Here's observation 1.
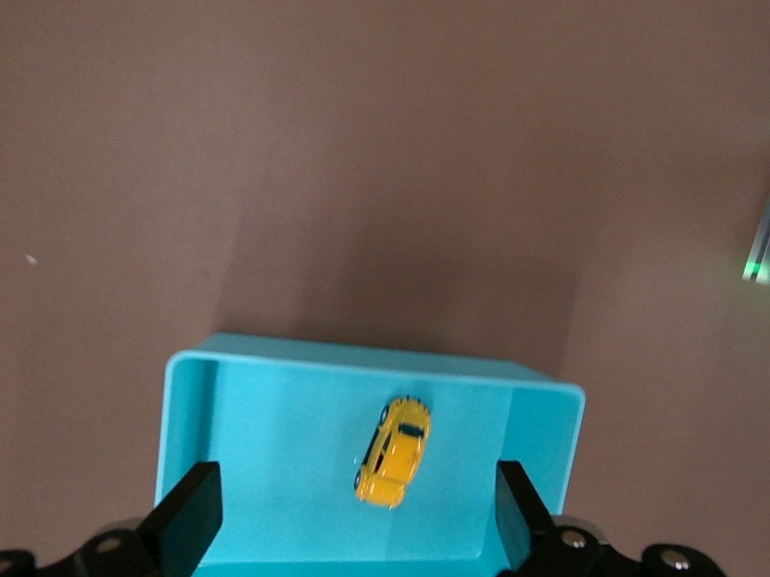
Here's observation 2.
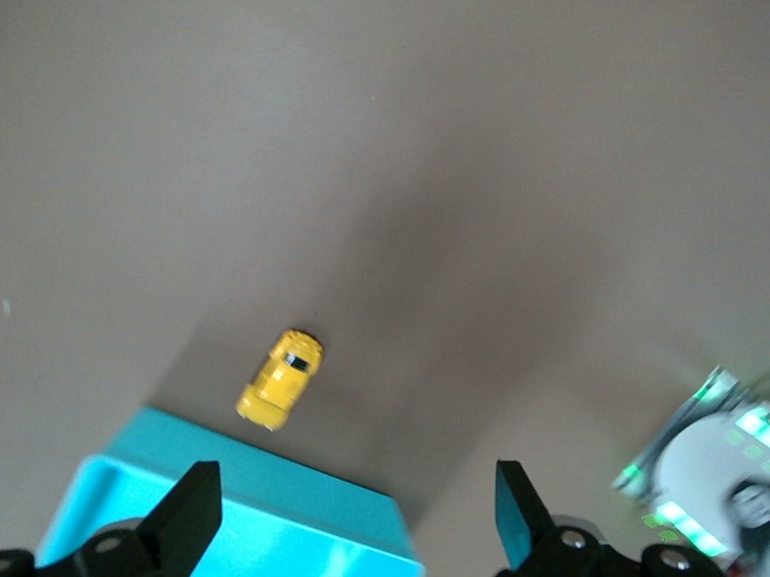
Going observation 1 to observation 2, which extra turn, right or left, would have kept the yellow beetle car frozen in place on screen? left
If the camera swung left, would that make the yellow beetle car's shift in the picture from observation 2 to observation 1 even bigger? yes
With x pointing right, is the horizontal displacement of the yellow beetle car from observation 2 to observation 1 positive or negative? positive
